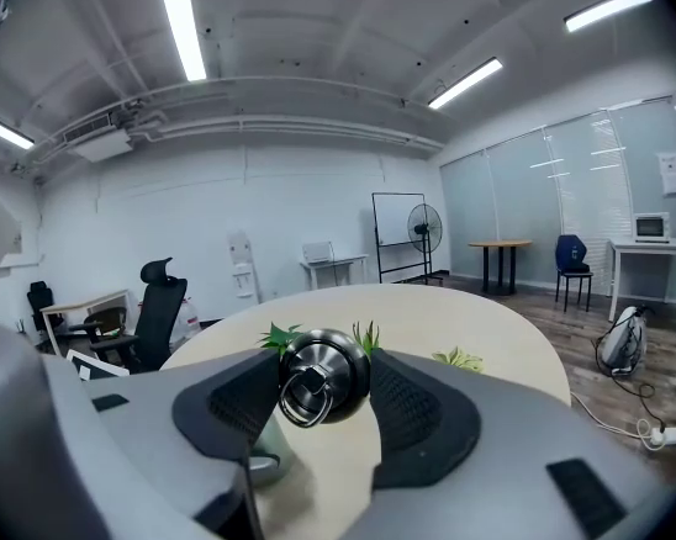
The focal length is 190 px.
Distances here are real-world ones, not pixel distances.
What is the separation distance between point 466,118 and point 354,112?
2.119 metres

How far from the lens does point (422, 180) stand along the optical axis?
347.9 cm

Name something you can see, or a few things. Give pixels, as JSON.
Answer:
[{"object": "shiny steel lid", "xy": [321, 375]}]

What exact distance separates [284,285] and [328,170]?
1.951 m

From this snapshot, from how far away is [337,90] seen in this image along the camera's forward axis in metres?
2.134

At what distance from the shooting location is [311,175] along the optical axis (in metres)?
2.676

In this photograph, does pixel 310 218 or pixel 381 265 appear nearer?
pixel 310 218

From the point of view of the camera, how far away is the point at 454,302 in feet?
1.934

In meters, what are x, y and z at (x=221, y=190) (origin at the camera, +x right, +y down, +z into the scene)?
(-1.632, -1.109, 2.204)

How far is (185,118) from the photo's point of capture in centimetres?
168.3

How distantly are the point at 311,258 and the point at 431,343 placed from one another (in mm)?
1898

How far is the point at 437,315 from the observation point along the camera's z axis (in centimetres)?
53.0

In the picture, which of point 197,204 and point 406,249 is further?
point 406,249

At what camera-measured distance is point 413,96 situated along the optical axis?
2.399 meters

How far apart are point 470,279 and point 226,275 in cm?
413.5

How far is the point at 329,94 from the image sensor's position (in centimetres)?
212.7

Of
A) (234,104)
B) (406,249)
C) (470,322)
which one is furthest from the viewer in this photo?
(406,249)

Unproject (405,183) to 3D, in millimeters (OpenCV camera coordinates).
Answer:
(1330, -1681, 3332)
